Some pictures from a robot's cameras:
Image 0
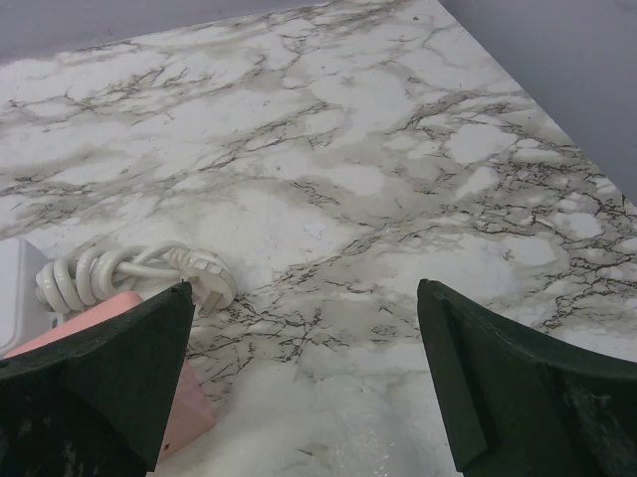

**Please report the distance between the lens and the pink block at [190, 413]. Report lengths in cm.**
17.8 centimetres

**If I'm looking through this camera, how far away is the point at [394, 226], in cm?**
26.5 centimetres

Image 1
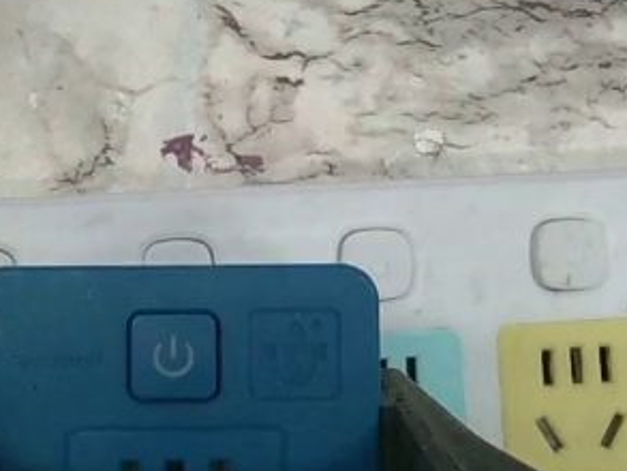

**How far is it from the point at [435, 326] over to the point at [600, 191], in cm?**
4.7 centimetres

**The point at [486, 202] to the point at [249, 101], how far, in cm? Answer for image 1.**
6.5 centimetres

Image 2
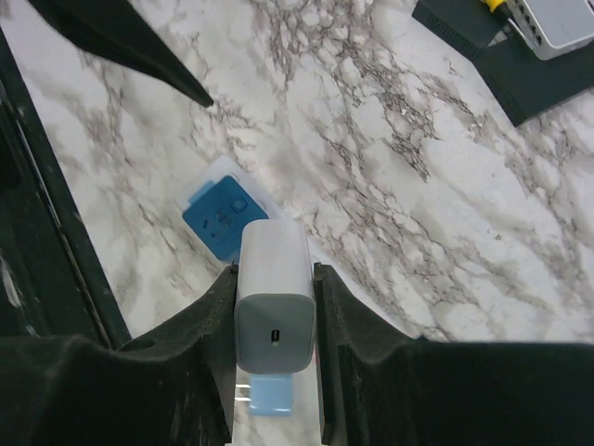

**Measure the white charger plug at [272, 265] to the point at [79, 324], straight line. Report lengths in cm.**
36.8 centimetres

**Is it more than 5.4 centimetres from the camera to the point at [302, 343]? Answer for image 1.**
yes

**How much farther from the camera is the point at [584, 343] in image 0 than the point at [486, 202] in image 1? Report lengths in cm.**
2.8 centimetres

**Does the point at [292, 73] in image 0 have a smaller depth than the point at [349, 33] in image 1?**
no

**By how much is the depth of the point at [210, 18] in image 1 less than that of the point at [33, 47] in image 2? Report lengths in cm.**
24.5 centimetres

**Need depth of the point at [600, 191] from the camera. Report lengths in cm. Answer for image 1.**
18.9 centimetres

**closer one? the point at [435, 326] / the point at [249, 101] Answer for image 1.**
the point at [435, 326]

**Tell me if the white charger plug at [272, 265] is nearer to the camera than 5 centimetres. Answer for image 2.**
no

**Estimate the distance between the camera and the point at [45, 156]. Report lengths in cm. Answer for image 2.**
43.3 centimetres

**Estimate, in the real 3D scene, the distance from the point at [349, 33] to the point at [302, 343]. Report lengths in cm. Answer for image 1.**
11.5 centimetres

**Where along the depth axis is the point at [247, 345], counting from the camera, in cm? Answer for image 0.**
22.3 centimetres

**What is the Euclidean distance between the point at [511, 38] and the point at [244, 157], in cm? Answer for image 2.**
35.6 centimetres

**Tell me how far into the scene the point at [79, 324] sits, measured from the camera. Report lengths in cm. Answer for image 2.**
39.6 centimetres

